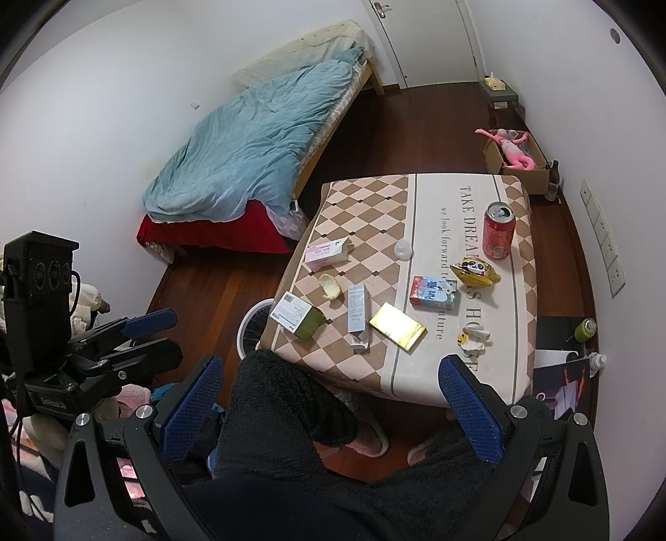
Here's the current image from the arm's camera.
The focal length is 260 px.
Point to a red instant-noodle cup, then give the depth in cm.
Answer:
I can't tell, because I don't see any red instant-noodle cup.
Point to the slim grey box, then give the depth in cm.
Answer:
(358, 316), 57 cm
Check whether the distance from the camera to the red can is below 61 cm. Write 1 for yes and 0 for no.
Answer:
1
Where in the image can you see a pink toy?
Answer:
(516, 156)
